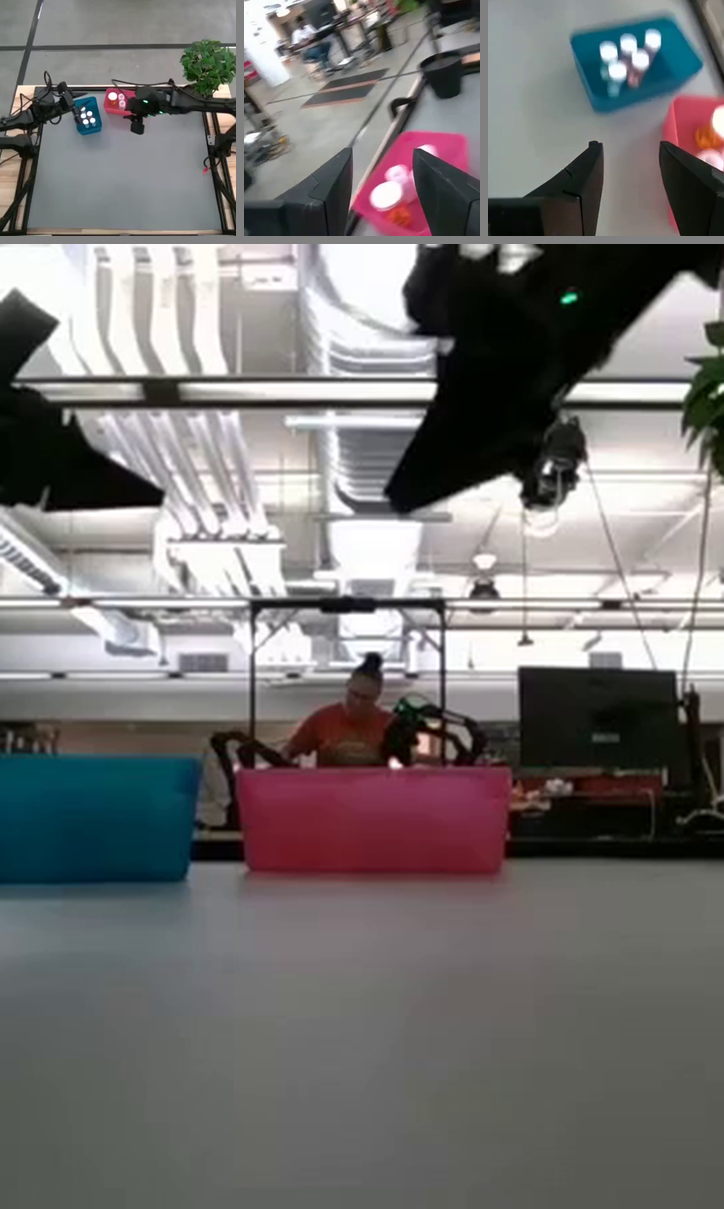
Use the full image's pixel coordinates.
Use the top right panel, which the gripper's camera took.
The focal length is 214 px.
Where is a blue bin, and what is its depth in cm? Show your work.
Pixel: (630, 99)
Endpoints: (626, 23), (649, 98)
Size in pixels = sqrt((649 - 626)^2 + (98 - 23)^2) = 78 px
Actual size: about 12.7 cm
Distance from the camera = focal length * actual size / size in pixels = 214 * 12.7 / 78 = 34.8 cm
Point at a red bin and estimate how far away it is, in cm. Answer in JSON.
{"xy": [681, 121], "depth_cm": 34.5}
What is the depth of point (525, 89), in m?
0.34
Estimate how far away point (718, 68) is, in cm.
40.7
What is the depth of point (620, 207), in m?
0.28
